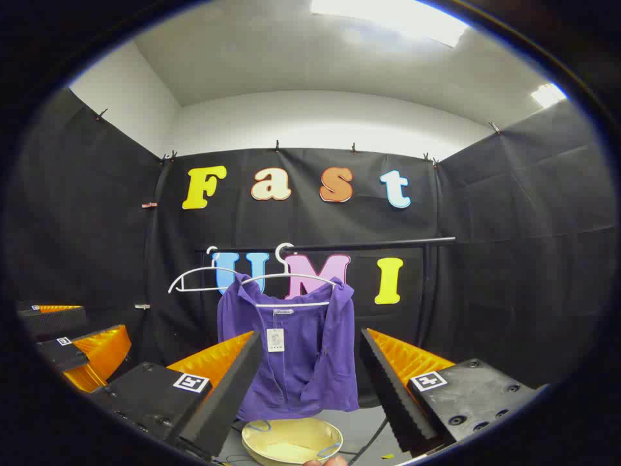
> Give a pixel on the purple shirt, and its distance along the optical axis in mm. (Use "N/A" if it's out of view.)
(x=295, y=353), 566 millimetres
